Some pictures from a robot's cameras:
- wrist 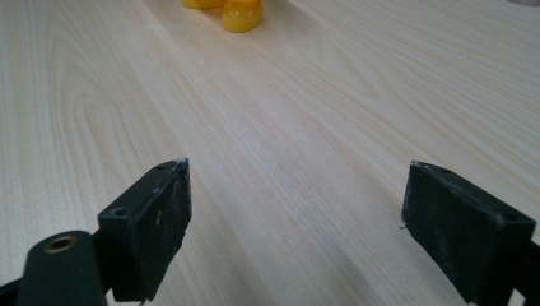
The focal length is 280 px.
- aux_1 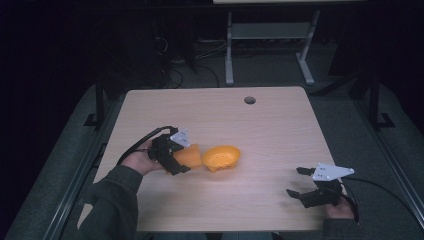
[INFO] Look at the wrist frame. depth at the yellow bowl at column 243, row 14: 231 millimeters.
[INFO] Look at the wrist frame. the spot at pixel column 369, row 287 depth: 116 millimeters.
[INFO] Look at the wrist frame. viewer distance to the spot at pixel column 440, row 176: 82 millimeters.
